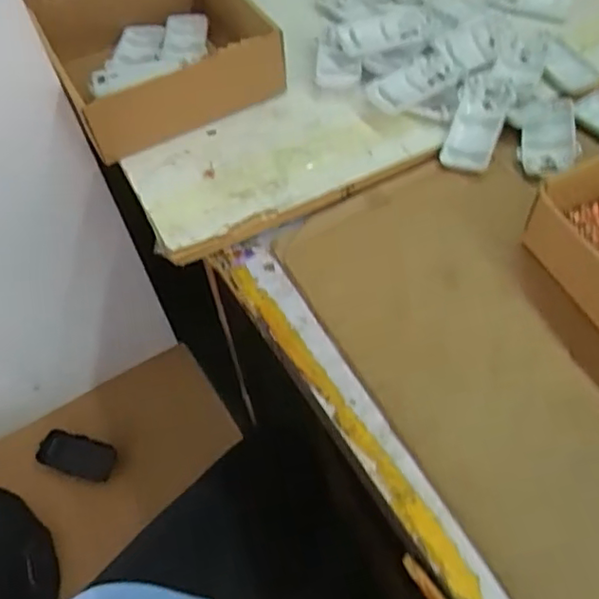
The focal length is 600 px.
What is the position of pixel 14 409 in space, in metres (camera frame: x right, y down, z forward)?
(-0.395, 0.153, 0.835)

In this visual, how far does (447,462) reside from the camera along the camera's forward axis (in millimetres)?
424

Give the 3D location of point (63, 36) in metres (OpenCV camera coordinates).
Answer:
(-0.254, -0.283, 0.649)

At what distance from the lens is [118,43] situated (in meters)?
0.669

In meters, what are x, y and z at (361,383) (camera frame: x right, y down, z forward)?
(0.048, 0.064, 0.461)

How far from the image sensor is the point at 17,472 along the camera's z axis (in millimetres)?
855

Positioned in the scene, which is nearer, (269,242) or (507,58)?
(269,242)

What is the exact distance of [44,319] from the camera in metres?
0.749

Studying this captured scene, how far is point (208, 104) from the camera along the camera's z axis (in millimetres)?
591

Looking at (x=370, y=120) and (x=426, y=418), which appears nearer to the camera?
(x=426, y=418)

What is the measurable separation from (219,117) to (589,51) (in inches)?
15.79

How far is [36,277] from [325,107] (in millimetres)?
384

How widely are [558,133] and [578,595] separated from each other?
1.288ft

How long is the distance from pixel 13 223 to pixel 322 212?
339 millimetres

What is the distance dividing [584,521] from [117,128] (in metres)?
0.492

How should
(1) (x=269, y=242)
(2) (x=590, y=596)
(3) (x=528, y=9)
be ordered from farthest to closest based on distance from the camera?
(3) (x=528, y=9) > (1) (x=269, y=242) > (2) (x=590, y=596)

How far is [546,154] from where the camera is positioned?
0.555 meters

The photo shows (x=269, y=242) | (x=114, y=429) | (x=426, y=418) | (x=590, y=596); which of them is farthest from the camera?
(x=114, y=429)

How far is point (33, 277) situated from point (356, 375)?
433mm

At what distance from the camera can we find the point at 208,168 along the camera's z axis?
22.49 inches

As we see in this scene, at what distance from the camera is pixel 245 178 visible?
564 mm

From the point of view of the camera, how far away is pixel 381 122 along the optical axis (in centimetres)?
59.7

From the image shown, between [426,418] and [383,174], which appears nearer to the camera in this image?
[426,418]
